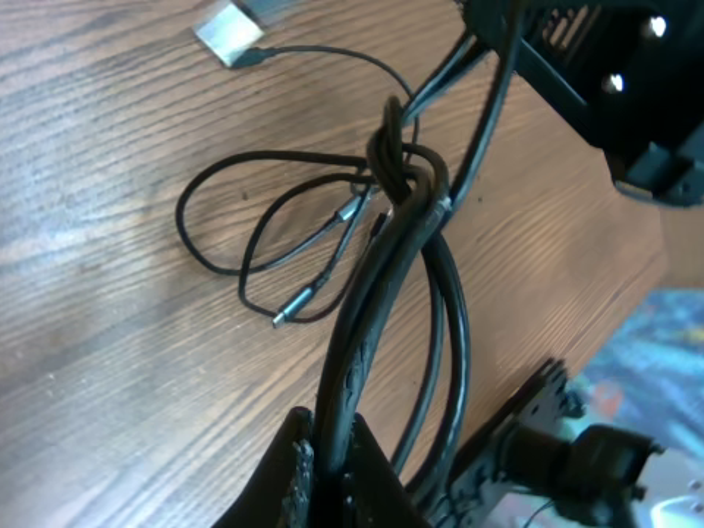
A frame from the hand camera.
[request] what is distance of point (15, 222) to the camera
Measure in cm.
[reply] 27.8 cm
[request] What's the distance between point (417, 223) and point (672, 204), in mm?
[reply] 129 mm
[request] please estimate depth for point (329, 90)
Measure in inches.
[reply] 16.5 in
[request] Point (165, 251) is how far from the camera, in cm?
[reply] 33.3 cm
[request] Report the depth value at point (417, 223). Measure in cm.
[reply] 10.3 cm
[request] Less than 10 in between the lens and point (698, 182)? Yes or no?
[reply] yes
